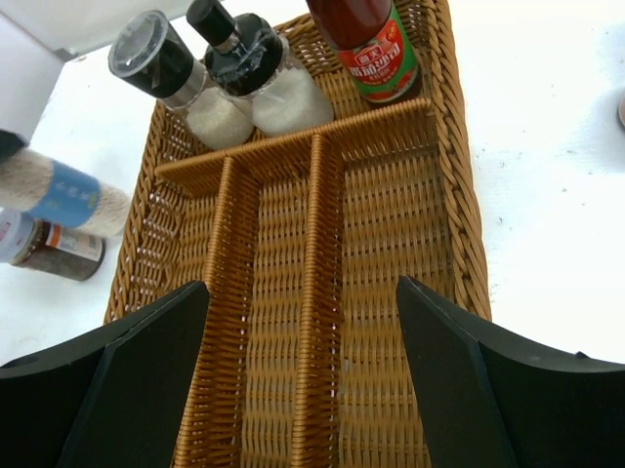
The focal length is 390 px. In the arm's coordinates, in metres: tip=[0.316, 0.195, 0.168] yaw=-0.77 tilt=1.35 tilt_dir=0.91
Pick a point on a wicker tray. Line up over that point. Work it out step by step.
Wicker tray: at (330, 379)
Where the gripper would land: (396, 343)
Offset right in the image ≈ -0.043 m
Offset up in the image ≈ -0.022 m
Image right, in the arm's axes = (cos(yaw), sin(yaw)) = (cos(-0.77), sin(-0.77)) = (0.718, -0.696)
Image up, in the arm's axes = (-sin(yaw), cos(yaw)) = (0.696, 0.718)
Move = offset right · image right + offset up · image up = -0.043 · (0.718, -0.696) + (-0.022) · (0.696, 0.718) = (-0.046, 0.014) m
Goal = tip + move = (0.316, 0.195) + (-0.046, 0.014) = (0.270, 0.209) m
Distance to move = √((-0.046)² + 0.014²) = 0.048 m
Already lined up (within 0.02 m)? 0.048 ≥ 0.02, so no
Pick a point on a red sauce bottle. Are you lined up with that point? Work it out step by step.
Red sauce bottle: at (363, 29)
Where the gripper would land: (396, 343)
Offset right in the image ≈ 0.025 m (measured in the arm's xy plane; from this camera angle, the point appears left of the landing spot)
Offset up in the image ≈ 0.183 m
Image right, in the arm's axes = (cos(yaw), sin(yaw)) = (cos(-0.77), sin(-0.77)) = (0.718, -0.696)
Image up, in the arm's axes = (-sin(yaw), cos(yaw)) = (0.696, 0.718)
Move = offset right · image right + offset up · image up = 0.025 · (0.718, -0.696) + 0.183 · (0.696, 0.718) = (0.145, 0.114) m
Goal = tip + move = (0.316, 0.195) + (0.145, 0.114) = (0.461, 0.309) m
Distance to move = √(0.145² + 0.114²) = 0.184 m
Lined up (within 0.02 m)? 0.184 ≥ 0.02, so no
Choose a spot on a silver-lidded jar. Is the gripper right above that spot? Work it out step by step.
Silver-lidded jar: at (150, 58)
Where the gripper would land: (396, 343)
Offset right in the image ≈ -0.127 m
Offset up in the image ≈ 0.200 m
Image right, in the arm's axes = (cos(yaw), sin(yaw)) = (cos(-0.77), sin(-0.77)) = (0.718, -0.696)
Image up, in the arm's axes = (-sin(yaw), cos(yaw)) = (0.696, 0.718)
Move = offset right · image right + offset up · image up = -0.127 · (0.718, -0.696) + 0.200 · (0.696, 0.718) = (0.048, 0.232) m
Goal = tip + move = (0.316, 0.195) + (0.048, 0.232) = (0.364, 0.427) m
Distance to move = √(0.048² + 0.232²) = 0.237 m
Lined up (within 0.02 m)? 0.237 ≥ 0.02, so no
